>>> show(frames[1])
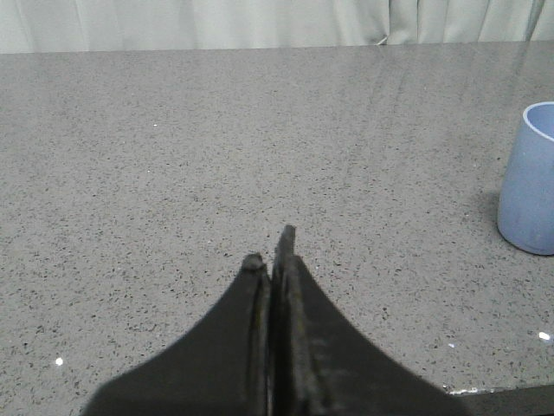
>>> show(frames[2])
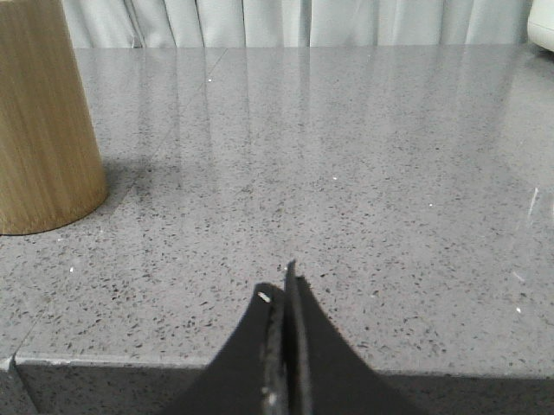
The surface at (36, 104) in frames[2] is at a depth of 23.0 centimetres.
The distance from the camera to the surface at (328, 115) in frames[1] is 55.3 centimetres.
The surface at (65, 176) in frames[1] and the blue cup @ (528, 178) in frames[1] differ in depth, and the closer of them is the blue cup @ (528, 178) in frames[1].
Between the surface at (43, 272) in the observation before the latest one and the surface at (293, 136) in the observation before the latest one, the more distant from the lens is the surface at (293, 136) in the observation before the latest one.
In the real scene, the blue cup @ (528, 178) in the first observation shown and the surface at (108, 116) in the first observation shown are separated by 46.5 centimetres, point to point.
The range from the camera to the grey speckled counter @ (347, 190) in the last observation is 29.9 centimetres.
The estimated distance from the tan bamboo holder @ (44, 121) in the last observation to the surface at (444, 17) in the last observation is 65.8 centimetres.
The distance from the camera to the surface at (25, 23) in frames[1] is 69.5 centimetres.
